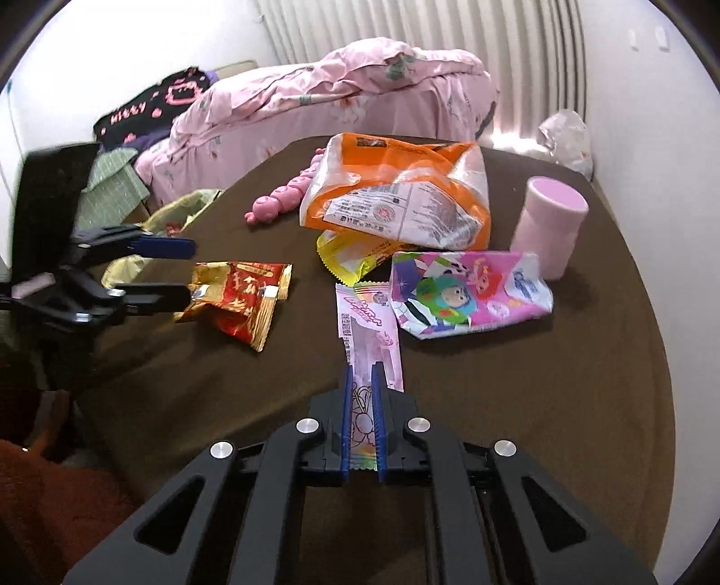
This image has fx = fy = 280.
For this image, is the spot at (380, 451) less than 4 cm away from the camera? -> No.
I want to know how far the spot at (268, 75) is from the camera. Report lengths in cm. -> About 61.3 cm.
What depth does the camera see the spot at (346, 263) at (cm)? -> Close to 20.4 cm.
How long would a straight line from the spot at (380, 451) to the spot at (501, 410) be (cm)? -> Straight line: 9.1 cm.
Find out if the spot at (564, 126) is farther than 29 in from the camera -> Yes.
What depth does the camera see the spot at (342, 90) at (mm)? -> It's about 479 mm away.
